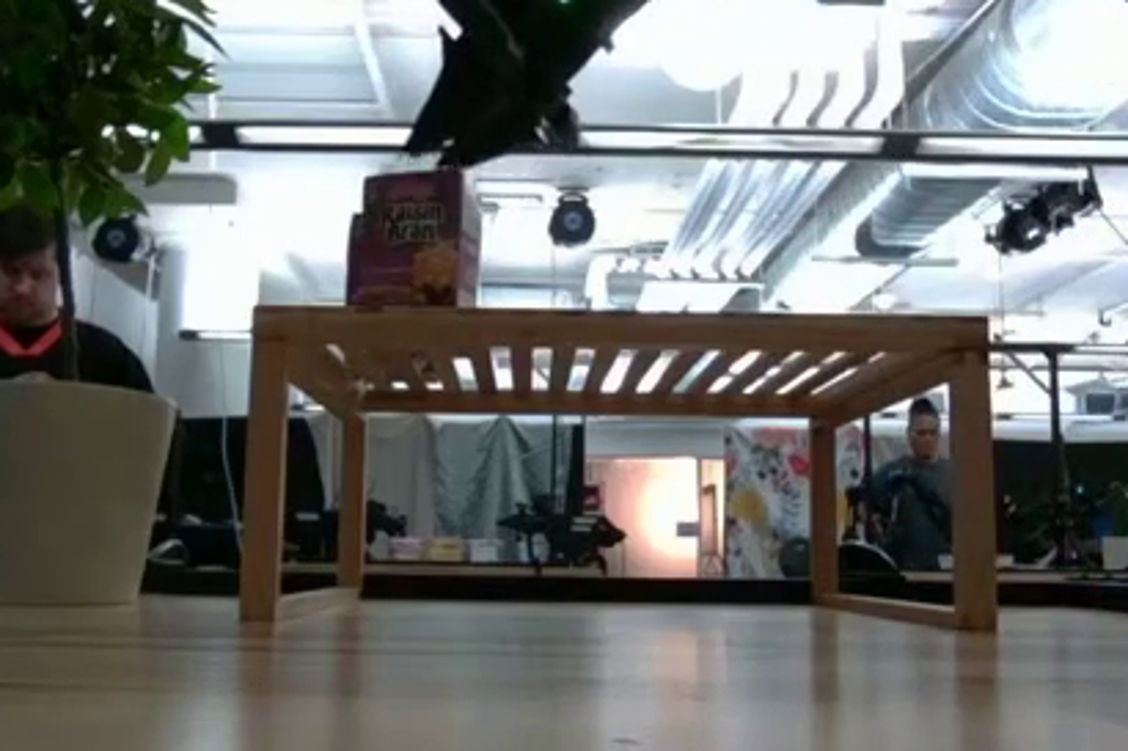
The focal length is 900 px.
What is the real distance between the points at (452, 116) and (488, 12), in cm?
7.8
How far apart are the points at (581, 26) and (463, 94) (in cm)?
8.5
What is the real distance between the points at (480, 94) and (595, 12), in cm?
8.8
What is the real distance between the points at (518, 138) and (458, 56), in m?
0.087
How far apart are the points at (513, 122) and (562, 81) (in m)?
0.057
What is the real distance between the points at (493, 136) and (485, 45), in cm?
12.9
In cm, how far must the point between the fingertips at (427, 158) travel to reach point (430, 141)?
3.6
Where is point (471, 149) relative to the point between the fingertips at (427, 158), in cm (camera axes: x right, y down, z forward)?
2.9, -1.2, 1.8
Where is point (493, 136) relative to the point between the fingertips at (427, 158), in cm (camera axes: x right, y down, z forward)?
4.5, -2.1, 1.6
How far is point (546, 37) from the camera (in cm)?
56.3
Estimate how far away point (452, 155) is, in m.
0.641
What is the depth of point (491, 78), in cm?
54.2
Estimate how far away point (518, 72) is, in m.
0.532
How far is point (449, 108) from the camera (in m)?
0.572
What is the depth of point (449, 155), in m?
0.642
